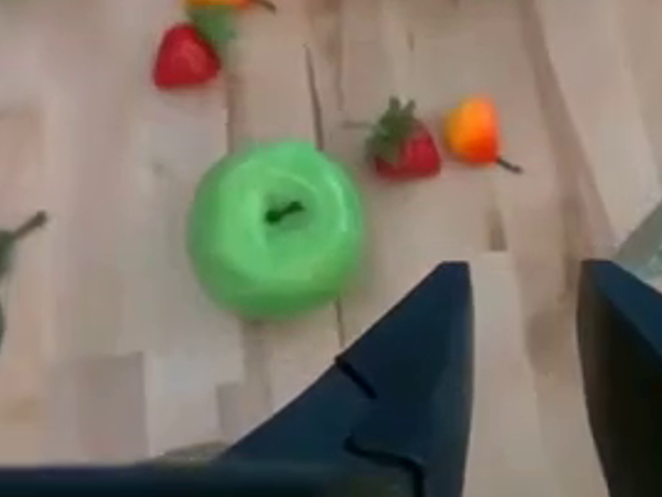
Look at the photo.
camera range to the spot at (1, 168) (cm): 41.1
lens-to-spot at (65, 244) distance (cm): 40.1
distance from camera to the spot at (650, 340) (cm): 7.6
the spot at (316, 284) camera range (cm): 33.4
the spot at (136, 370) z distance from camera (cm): 38.4
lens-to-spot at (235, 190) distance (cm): 33.8
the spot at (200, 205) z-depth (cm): 34.3
